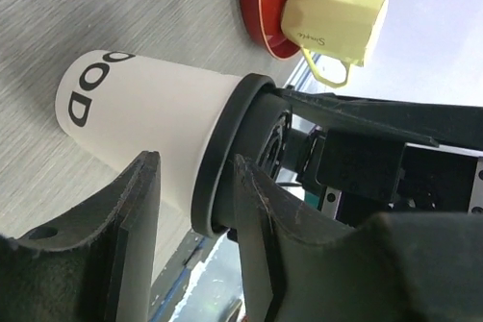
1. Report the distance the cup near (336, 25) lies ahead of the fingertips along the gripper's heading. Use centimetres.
26.8 centimeters.
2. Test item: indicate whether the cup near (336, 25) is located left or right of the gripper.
Right.
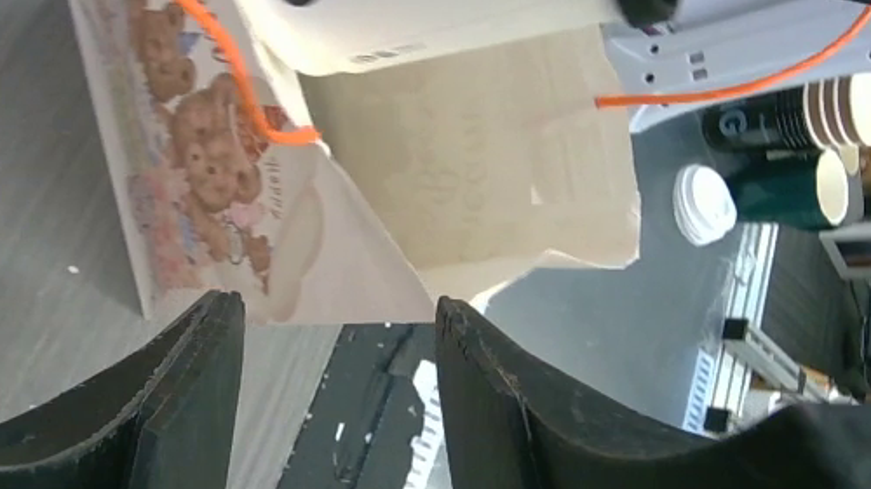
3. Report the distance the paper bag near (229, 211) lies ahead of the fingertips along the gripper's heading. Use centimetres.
11.5 centimeters.
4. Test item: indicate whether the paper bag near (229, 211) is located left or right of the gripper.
Left.
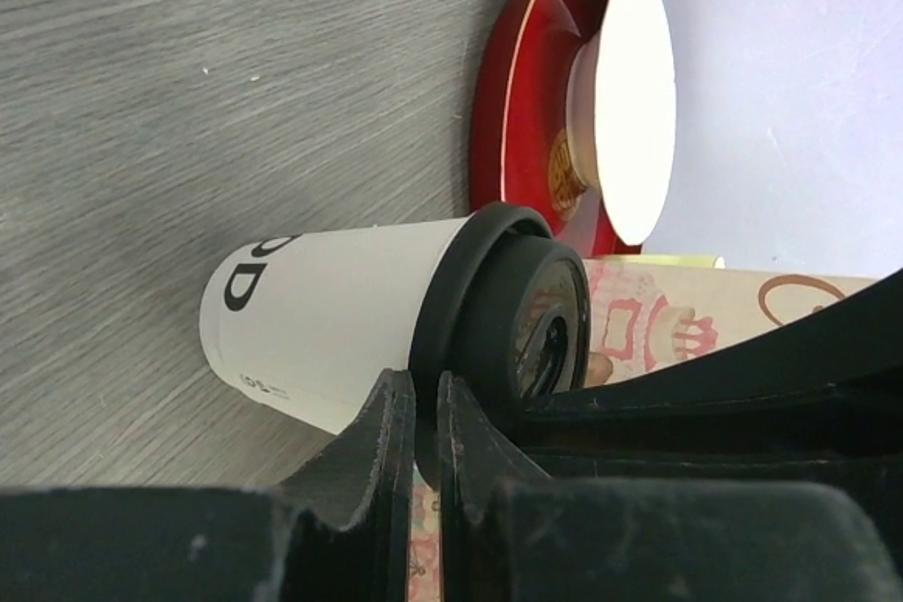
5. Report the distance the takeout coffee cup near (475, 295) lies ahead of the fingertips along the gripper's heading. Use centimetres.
2.1 centimeters.
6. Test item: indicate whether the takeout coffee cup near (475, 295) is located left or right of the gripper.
Right.
